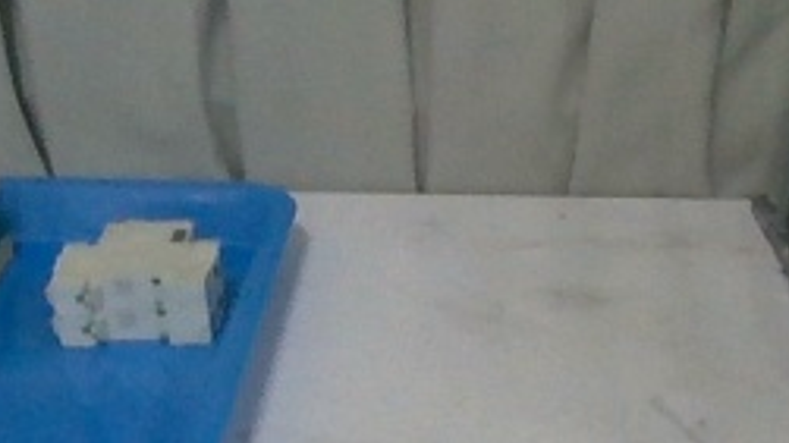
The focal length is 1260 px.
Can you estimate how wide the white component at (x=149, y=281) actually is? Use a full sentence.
The white component at (x=149, y=281) has a width of 8.1 cm.
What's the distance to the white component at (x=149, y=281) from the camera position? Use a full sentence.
From the lens, the white component at (x=149, y=281) is about 60.2 cm away.
